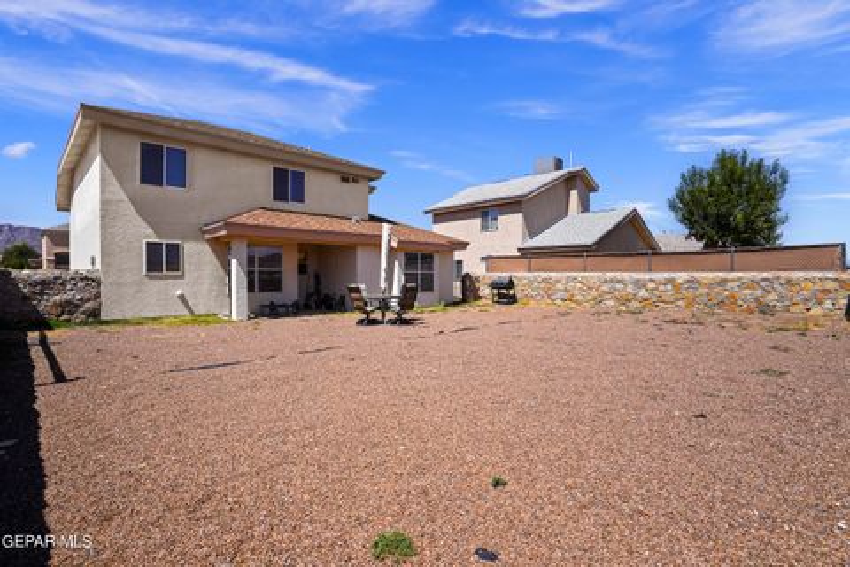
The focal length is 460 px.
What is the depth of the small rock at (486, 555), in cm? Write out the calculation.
Edges: (473, 553), (499, 557)
Physical size ≈ 15.2 cm
Size in pixels = √((499 - 473)² + (557 - 553)²) = 26 px
Depth = focal length × physical size / size in pixels = 460 × 15.2 / 26 = 268.9 cm
